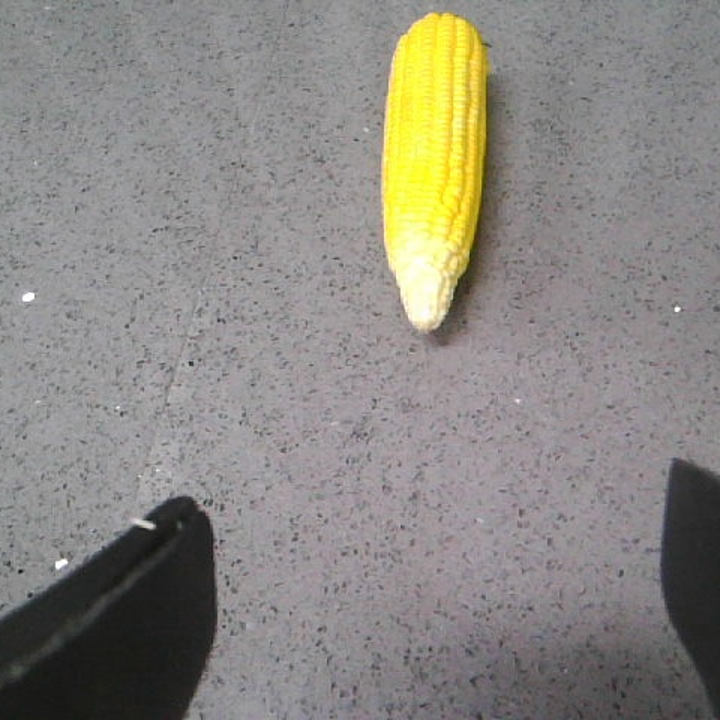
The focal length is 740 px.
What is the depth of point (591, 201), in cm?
37.1
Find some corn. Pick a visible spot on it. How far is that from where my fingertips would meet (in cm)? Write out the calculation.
Where the fingertips would meet: pixel (447, 545), depth ≈ 11.7 cm
Corn: pixel (435, 131), depth ≈ 33.8 cm
Forward = object depth − fingertip depth = 33.8 − 11.7 = 22.1 cm
Right of the fingertips ≈ 0.0 cm
Down from the fingertips ≈ -12.8 cm
Straight-line distance = √(forward² + right² + down²) = √(22.1² + 0.0² + (-12.8)²) = 25.5 cm
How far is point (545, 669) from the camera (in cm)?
25.2
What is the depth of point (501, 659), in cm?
25.4
